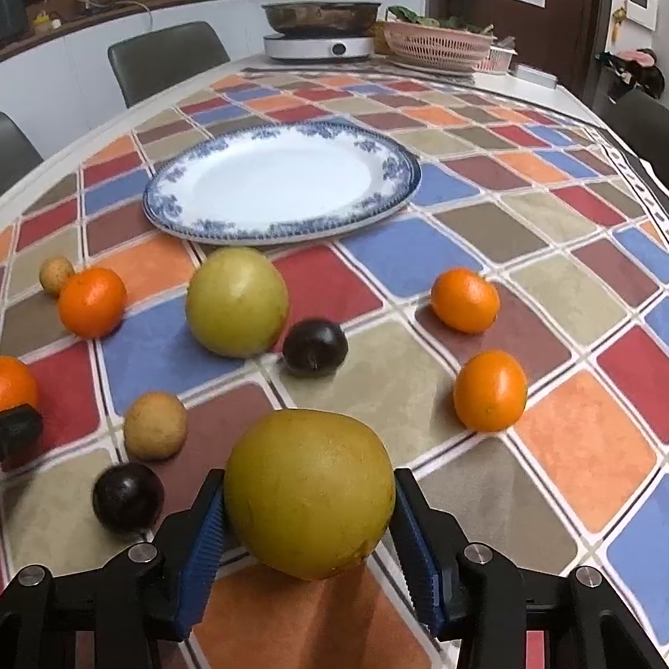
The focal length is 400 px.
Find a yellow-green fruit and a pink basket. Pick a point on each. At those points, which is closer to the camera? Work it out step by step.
Yellow-green fruit: at (308, 490), depth ≈ 8.9 cm
Pink basket: at (443, 48), depth ≈ 51.2 cm
Depths: 8.9 < 51.2
Closer to the camera: yellow-green fruit
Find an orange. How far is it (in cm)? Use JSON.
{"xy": [489, 392], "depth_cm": 14.0}
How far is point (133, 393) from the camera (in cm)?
17.4
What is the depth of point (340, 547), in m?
0.089
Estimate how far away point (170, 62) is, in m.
0.708
